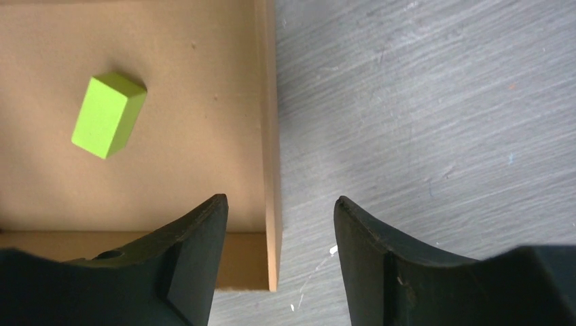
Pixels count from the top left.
Q1. In order to align with the box seen at (83, 203), should the arm translate left or right?
A1. Left

Q2. How far across, left or right, is the green block from the jaws?
A2. Left by 4 inches

Q3. How far must I push the gripper forward so the fingertips line up with the box seen at (83, 203)?
A3. About 2 inches

Q4. How far does the TCP still need to travel forward to reach the level of the green block?
A4. About 3 inches

